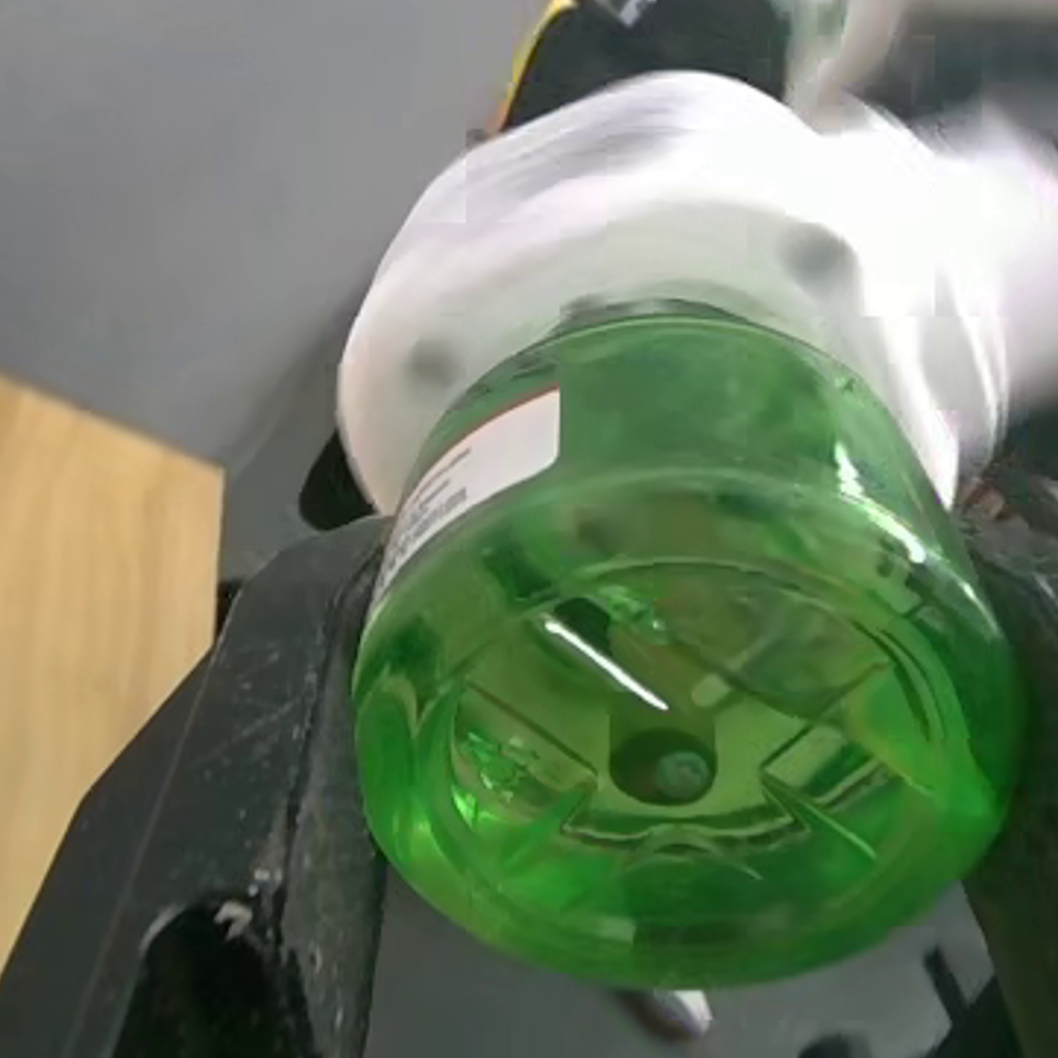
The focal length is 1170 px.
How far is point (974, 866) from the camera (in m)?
0.078
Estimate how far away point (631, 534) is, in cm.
6.9
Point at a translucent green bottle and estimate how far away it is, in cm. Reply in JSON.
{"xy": [678, 605], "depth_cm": 7.1}
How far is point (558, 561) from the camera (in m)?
0.070
